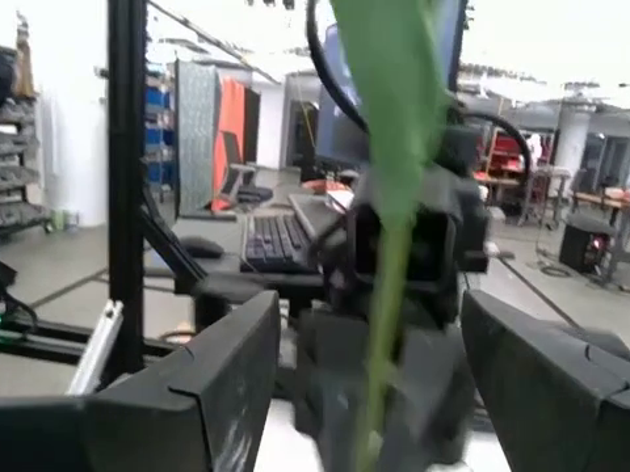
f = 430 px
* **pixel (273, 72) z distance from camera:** 5.07m
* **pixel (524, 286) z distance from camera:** 3.71m
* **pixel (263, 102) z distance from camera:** 5.02m
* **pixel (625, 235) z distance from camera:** 4.10m
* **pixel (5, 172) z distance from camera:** 3.61m
